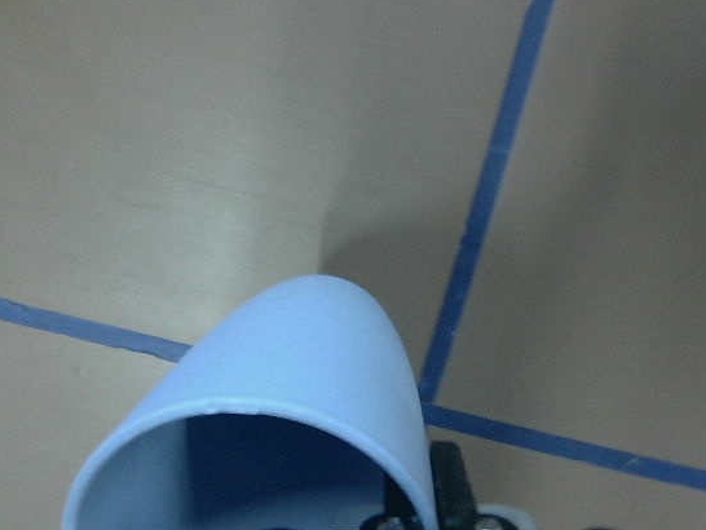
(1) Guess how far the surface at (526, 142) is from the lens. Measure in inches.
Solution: Approx. 10.3 inches.
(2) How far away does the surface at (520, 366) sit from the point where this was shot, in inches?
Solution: Approx. 11.0 inches.
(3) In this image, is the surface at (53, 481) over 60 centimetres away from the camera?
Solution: No.
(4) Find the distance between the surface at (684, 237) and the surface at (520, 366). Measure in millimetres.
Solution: Approx. 95 millimetres.
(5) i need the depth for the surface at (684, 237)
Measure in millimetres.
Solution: Approx. 268 millimetres.
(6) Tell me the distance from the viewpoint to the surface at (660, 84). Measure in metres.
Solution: Approx. 0.257 metres.
